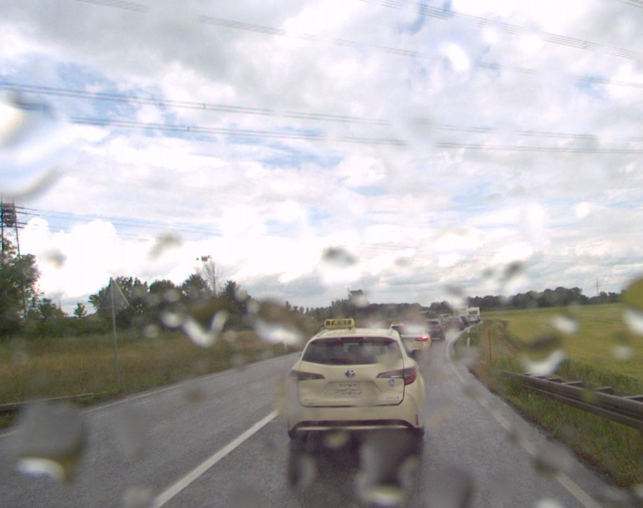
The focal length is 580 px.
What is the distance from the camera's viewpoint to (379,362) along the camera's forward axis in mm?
6595

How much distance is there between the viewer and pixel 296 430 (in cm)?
657

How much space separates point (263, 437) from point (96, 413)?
4315 mm

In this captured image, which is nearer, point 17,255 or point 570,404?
point 570,404

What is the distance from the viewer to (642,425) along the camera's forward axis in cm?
549

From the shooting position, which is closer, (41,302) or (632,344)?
(632,344)

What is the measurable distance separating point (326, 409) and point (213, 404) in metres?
5.42

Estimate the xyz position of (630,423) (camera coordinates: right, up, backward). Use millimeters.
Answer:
(3334, -1790, -5796)

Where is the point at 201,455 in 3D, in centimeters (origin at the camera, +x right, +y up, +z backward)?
(-136, -234, -678)

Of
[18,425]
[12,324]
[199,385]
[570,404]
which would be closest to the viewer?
[570,404]

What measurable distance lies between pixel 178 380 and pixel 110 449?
30.2ft

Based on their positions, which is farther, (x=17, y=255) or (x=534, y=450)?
(x=17, y=255)

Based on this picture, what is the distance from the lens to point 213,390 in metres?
13.9

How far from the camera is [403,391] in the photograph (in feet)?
21.3

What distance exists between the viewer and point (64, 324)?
83658mm

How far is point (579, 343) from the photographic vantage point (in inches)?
1305

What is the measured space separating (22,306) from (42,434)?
60138 mm

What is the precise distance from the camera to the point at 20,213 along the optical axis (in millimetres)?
79845

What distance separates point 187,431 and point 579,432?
5471 millimetres

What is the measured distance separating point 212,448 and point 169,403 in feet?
16.8

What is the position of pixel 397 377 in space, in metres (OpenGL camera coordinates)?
(0.90, -1.40, -6.50)

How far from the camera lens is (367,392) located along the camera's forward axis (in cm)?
656

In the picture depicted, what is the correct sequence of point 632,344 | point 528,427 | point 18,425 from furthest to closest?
point 632,344 → point 18,425 → point 528,427
